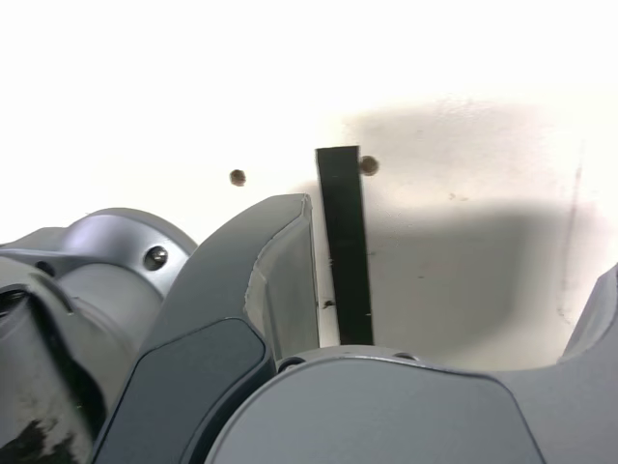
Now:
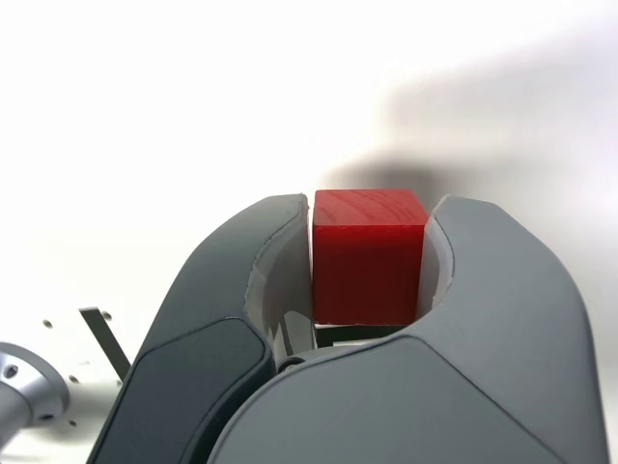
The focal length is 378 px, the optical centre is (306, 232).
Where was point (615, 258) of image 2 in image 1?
out of view
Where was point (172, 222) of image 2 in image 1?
out of view
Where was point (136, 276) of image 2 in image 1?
[480, 80]
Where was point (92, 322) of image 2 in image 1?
[332, 179]
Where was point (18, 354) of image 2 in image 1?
[165, 229]
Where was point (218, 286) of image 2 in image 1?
on the gripper
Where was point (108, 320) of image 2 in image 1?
[369, 176]
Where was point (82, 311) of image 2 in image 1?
[322, 155]
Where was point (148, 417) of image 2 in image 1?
on the gripper
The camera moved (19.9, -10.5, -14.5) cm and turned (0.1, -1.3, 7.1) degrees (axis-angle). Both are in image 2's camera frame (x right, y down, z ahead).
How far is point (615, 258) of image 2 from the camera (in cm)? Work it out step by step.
Same point in image 1: out of view, so can't triangulate
Estimated depth: about 23.0 cm
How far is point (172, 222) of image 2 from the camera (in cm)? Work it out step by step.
Same point in image 1: out of view, so can't triangulate
Estimated depth: about 26.8 cm
